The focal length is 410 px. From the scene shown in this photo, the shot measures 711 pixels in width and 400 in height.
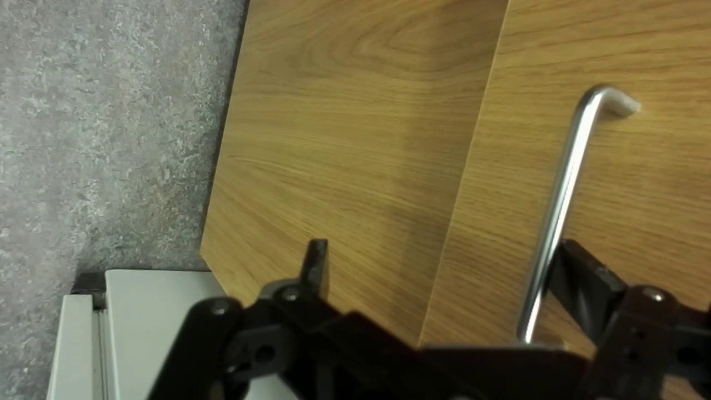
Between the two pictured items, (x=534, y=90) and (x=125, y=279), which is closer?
(x=534, y=90)

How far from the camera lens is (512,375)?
8.7 cm

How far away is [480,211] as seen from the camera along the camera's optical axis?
0.21m

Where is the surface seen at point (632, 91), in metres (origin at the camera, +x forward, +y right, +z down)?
(0.160, 0.108, -0.043)

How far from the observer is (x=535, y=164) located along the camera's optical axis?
0.19m

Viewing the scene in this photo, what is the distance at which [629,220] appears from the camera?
6.12 inches

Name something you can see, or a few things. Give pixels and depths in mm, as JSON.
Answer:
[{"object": "drawer", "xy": [655, 195], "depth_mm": 150}, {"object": "white refrigerator", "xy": [148, 317], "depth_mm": 621}]

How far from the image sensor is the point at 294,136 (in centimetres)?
44.4

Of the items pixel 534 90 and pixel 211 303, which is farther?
pixel 534 90

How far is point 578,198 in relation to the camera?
0.17 metres

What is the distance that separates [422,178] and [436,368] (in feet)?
0.65

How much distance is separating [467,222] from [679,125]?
0.10 meters

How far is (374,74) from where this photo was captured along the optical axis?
13.06 inches

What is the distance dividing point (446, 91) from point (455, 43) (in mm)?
31

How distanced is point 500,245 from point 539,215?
25mm

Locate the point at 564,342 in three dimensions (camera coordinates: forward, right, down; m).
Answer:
(0.169, 0.086, 0.059)

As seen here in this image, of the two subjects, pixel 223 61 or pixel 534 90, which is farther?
pixel 223 61

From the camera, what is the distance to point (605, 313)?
0.408 feet
